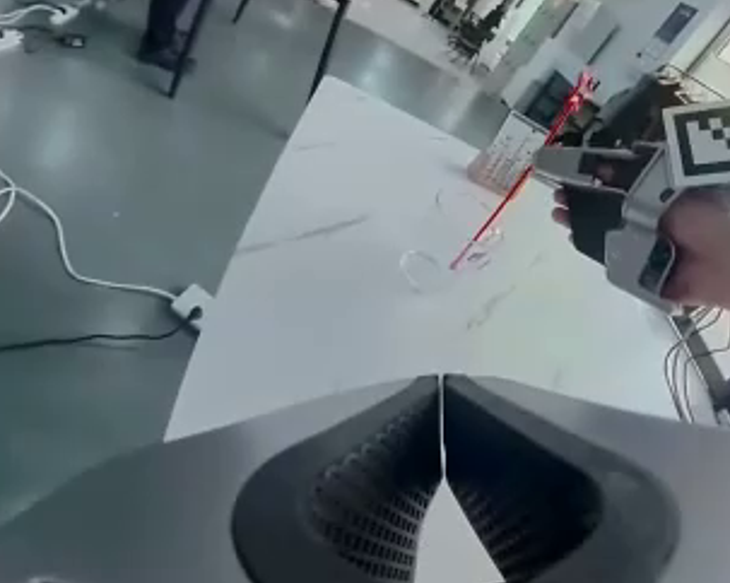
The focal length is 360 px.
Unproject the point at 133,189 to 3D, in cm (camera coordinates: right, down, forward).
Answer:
(-80.2, -30.8, 114.9)

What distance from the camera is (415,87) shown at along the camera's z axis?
276.7cm

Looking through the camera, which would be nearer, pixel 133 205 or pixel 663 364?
pixel 663 364

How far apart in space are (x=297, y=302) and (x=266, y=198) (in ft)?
0.409

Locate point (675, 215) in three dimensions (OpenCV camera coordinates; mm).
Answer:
(214, -42, 193)

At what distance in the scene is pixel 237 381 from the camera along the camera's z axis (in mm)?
274

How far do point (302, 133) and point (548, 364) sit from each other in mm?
439

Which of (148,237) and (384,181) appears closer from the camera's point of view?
(384,181)

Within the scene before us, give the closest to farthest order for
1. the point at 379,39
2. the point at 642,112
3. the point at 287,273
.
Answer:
the point at 287,273 < the point at 642,112 < the point at 379,39

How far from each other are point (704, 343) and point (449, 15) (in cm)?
502.6

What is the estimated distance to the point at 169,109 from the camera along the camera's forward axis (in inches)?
55.27

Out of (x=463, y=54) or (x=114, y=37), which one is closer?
(x=114, y=37)

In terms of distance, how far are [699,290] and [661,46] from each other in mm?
3898

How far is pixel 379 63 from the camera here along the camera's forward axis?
2758mm

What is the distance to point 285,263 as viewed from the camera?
1.140 feet

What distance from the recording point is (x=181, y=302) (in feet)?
3.329

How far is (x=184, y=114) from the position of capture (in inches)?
56.20

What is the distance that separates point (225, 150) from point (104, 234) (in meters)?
0.623

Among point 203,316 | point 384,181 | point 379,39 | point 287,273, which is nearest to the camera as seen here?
point 287,273

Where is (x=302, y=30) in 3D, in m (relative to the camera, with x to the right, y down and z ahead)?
(-0.595, -2.065, 2.479)

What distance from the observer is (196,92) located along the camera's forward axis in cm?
153.5

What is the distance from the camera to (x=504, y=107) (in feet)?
12.177

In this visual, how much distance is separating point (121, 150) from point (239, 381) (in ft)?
4.431
